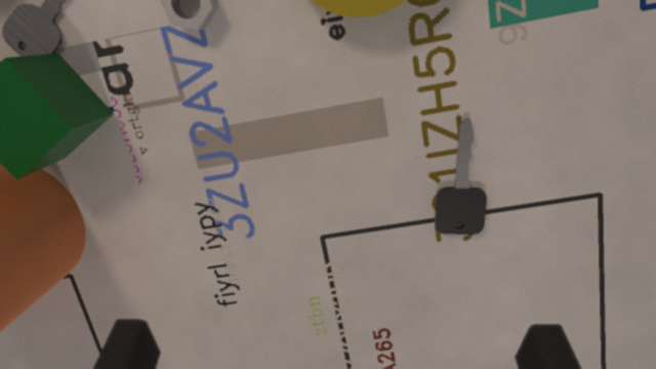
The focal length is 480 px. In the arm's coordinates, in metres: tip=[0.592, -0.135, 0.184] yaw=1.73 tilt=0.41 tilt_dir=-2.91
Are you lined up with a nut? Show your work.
Nut: pixel (186, 22)
Going straight down, the gripper lands at: (345, 180)
Gap right in the picture ≈ -0.068 m
Gap up in the picture ≈ 0.072 m
Picture right, in the arm's axes = (cos(yaw), sin(yaw)) = (cos(1.73), sin(1.73)) = (-0.159, 0.987)
Picture up, in the arm's axes = (-sin(yaw), cos(yaw)) = (-0.987, -0.159)
Move = gap right × picture right + gap up × picture up = -0.068 × (-0.159, 0.987) + 0.072 × (-0.987, -0.159) = (-0.060, -0.079) m
Goal = tip + move = (0.592, -0.135) + (-0.060, -0.079) = (0.532, -0.214) m
Length of the move = √((-0.060)² + (-0.079)²) = 0.099 m
Lined up (within 0.02 m)? 0.099 ≥ 0.02, so no
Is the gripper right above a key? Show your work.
Key: pixel (461, 195)
Going straight down, the gripper lands at: (345, 180)
Gap right in the picture ≈ 0.054 m
Gap up in the picture ≈ -0.005 m
Picture right, in the arm's axes = (cos(yaw), sin(yaw)) = (cos(1.73), sin(1.73)) = (-0.159, 0.987)
Picture up, in the arm's axes = (-sin(yaw), cos(yaw)) = (-0.987, -0.159)
Move = gap right × picture right + gap up × picture up = 0.054 × (-0.159, 0.987) + (-0.005) × (-0.987, -0.159) = (-0.004, 0.054) m
Goal = tip + move = (0.592, -0.135) + (-0.004, 0.054) = (0.588, -0.081) m
Length of the move = √((-0.004)² + 0.054²) = 0.054 m
Lined up (within 0.02 m)? 0.054 ≥ 0.02, so no
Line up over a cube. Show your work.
Cube: pixel (44, 112)
Going straight down, the gripper lands at: (345, 180)
Gap right in the picture ≈ -0.119 m
Gap up in the picture ≈ 0.037 m
Picture right, in the arm's axes = (cos(yaw), sin(yaw)) = (cos(1.73), sin(1.73)) = (-0.159, 0.987)
Picture up, in the arm's axes = (-sin(yaw), cos(yaw)) = (-0.987, -0.159)
Move = gap right × picture right + gap up × picture up = -0.119 × (-0.159, 0.987) + 0.037 × (-0.987, -0.159) = (-0.018, -0.123) m
Goal = tip + move = (0.592, -0.135) + (-0.018, -0.123) = (0.574, -0.258) m
Length of the move = √((-0.018)² + (-0.123)²) = 0.124 m
Lined up already (within 0.02 m)? 0.124 ≥ 0.02, so no
